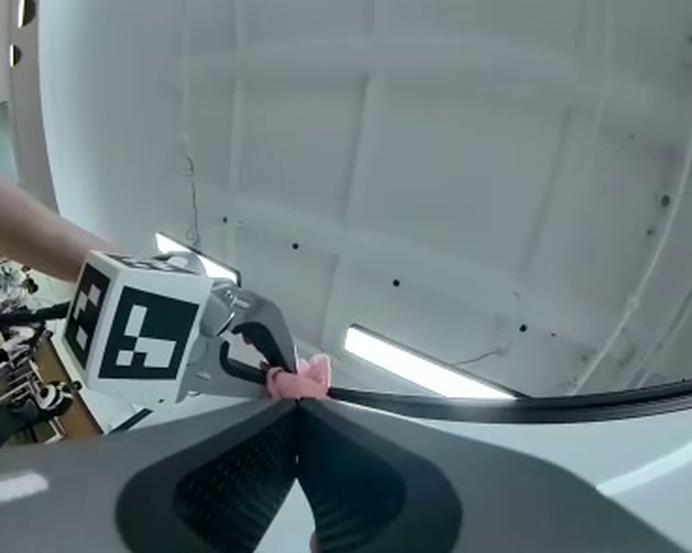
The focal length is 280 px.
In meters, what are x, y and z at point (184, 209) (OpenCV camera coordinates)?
(-2.076, -0.883, 3.248)

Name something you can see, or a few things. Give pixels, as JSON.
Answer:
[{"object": "cloth", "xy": [299, 381]}]

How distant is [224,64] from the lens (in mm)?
2295

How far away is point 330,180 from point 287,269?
3.422 feet

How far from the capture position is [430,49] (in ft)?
5.36

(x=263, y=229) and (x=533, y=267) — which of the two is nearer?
(x=533, y=267)

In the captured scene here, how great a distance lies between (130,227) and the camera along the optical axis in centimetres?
317.1

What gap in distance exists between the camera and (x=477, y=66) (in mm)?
1568

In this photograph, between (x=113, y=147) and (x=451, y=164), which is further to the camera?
(x=113, y=147)

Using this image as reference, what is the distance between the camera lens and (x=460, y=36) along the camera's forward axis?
4.976ft

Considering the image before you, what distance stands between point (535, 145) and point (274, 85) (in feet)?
7.04

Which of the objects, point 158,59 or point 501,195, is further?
point 158,59

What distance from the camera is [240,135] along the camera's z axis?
2.58m

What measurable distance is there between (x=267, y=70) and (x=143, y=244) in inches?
115.22

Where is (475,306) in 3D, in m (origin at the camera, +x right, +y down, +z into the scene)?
(1.006, 0.233, 2.169)

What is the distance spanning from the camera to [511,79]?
1.52 m

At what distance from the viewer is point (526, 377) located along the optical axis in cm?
215.1

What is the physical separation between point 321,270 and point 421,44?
2.05m
